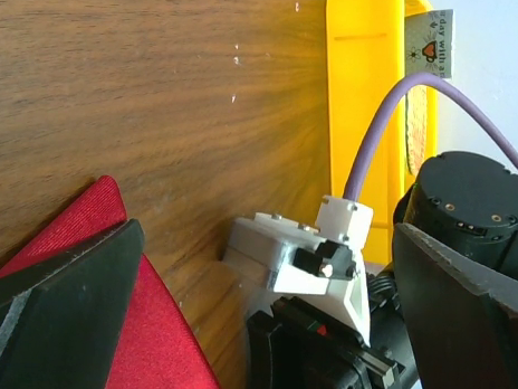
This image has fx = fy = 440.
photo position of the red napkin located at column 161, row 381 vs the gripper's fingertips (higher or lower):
Lower.
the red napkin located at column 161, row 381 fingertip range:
74 mm.
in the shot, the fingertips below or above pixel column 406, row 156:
Below.
